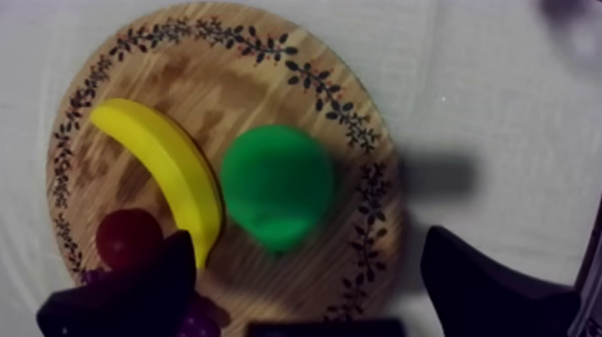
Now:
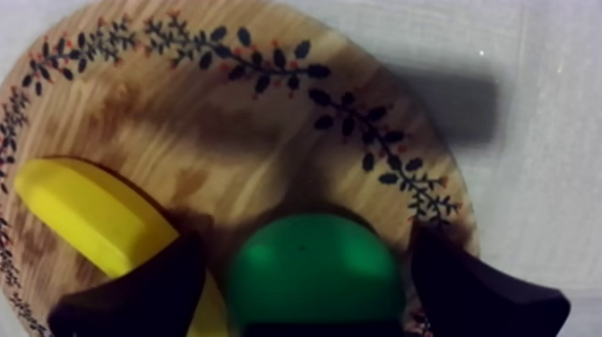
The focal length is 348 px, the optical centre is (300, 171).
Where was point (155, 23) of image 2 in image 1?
[203, 22]
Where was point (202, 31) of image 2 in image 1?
[229, 27]
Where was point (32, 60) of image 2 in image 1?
[119, 38]
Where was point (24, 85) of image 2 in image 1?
[110, 54]
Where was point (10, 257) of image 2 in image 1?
[65, 181]
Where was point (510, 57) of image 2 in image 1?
[420, 44]
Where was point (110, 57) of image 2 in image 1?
[173, 40]
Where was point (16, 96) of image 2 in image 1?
[103, 61]
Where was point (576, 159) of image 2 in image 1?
[485, 117]
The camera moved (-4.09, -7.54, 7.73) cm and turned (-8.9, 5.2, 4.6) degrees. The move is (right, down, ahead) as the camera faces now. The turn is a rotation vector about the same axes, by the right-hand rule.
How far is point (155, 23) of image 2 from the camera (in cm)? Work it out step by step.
Same point in image 1: (203, 22)
Lens distortion: too large to triangulate
Depth by eye ≈ 13.1 cm
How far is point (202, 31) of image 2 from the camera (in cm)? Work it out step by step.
Same point in image 1: (229, 27)
Lens distortion: too large to triangulate
Depth by eye ≈ 13.1 cm
